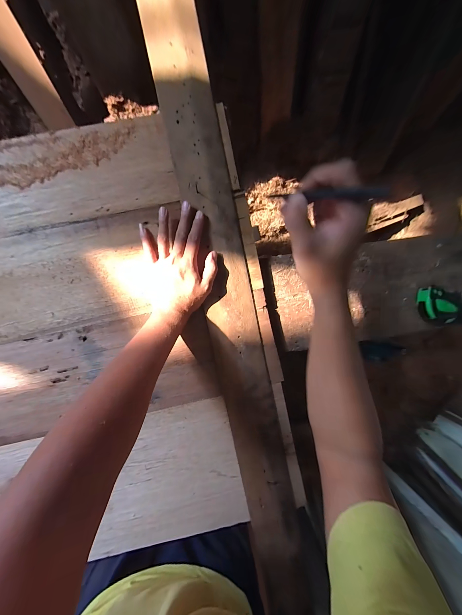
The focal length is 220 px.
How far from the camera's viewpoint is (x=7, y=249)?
1.278 ft

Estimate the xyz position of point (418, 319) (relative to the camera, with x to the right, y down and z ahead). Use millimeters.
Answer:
(378, 24, 442)

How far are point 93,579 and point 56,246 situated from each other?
63.9cm

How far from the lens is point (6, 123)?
0.604m

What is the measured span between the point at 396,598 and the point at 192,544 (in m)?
0.452

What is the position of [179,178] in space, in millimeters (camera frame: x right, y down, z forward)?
(-89, -226, 385)

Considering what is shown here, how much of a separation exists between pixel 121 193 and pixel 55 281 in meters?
0.201

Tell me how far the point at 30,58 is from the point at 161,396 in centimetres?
70.8

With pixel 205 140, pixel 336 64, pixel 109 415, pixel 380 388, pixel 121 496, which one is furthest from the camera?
pixel 380 388

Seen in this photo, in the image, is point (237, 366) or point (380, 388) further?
point (380, 388)

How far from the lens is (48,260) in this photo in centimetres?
39.7

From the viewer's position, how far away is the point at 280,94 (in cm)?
61.2

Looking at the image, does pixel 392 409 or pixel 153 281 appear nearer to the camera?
pixel 153 281

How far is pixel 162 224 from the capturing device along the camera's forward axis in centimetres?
38.2

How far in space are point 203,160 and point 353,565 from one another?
1.846ft

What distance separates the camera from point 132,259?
0.400 meters

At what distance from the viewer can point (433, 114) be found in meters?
0.825

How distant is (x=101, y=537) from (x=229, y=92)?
1.079 metres

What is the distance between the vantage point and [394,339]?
1126 mm

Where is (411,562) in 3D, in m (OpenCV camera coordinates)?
(0.168, 0.238, 0.205)

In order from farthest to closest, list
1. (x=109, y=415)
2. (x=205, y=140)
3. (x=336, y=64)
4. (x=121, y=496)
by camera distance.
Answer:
(x=336, y=64) → (x=121, y=496) → (x=205, y=140) → (x=109, y=415)

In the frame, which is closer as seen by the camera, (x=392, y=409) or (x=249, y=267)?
(x=249, y=267)

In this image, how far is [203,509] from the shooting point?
17.81 inches
